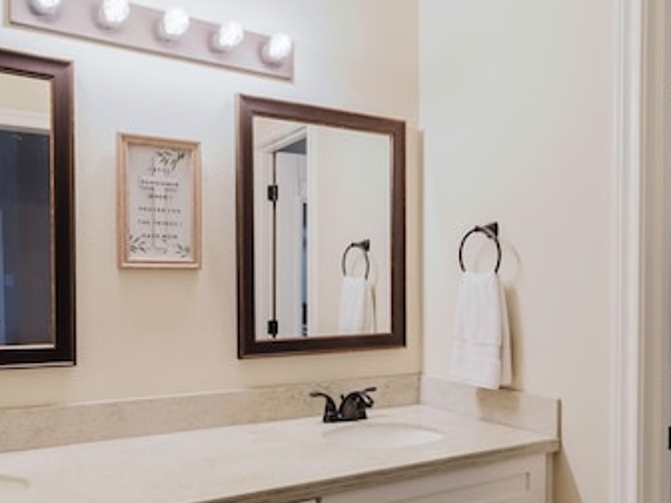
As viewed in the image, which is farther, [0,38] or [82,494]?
[0,38]

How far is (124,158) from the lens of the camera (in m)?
1.67

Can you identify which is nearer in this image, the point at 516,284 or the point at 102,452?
the point at 102,452

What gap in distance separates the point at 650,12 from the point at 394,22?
896 millimetres

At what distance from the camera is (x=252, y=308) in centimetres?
185

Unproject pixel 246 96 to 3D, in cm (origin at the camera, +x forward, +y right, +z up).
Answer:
(188, -28, 46)

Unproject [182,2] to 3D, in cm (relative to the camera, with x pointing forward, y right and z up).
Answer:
(182, -45, 72)

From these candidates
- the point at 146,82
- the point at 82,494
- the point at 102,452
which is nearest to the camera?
the point at 82,494

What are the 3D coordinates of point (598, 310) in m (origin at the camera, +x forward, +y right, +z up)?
(1.58, 0.66, -0.16)

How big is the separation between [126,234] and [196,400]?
52 cm

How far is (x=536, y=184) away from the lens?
1777 millimetres

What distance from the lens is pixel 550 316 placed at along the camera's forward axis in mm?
1713

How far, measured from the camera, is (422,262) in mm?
2204

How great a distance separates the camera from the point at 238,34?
1.84m

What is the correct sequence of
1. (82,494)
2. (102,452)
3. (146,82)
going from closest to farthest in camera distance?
(82,494) < (102,452) < (146,82)

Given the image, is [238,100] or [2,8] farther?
[238,100]

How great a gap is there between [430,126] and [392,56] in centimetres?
28

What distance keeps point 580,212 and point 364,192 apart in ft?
2.36

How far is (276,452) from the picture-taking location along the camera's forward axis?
59.0 inches

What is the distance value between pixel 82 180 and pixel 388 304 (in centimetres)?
107

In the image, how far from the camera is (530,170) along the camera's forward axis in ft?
5.90

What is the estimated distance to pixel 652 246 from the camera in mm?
1503

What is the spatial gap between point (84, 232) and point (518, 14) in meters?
1.38
